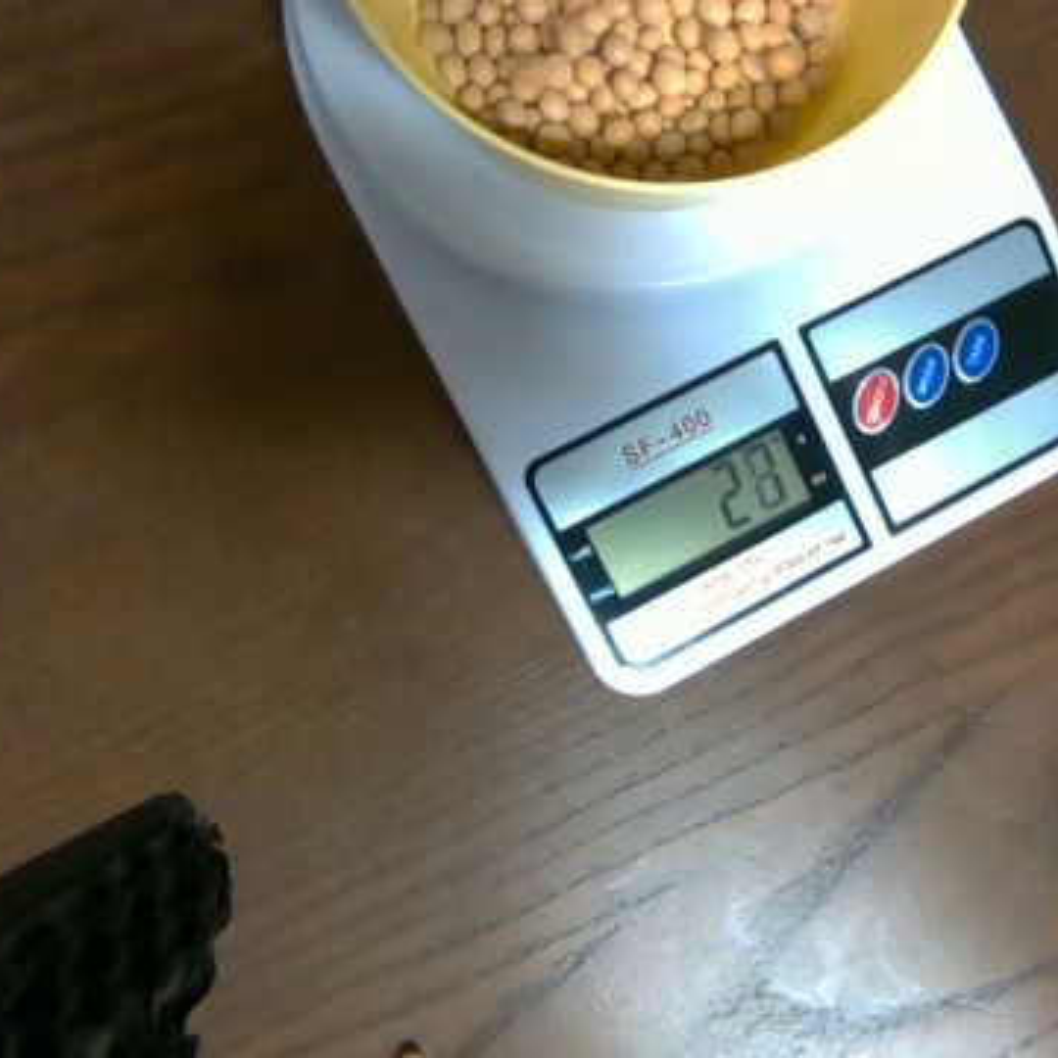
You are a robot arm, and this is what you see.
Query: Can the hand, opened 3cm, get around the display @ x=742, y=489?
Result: Yes
